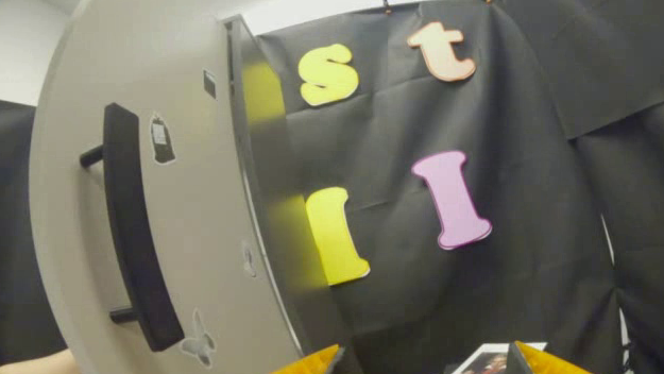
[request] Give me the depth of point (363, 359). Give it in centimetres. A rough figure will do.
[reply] 83 cm
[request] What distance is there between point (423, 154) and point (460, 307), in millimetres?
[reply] 488 mm
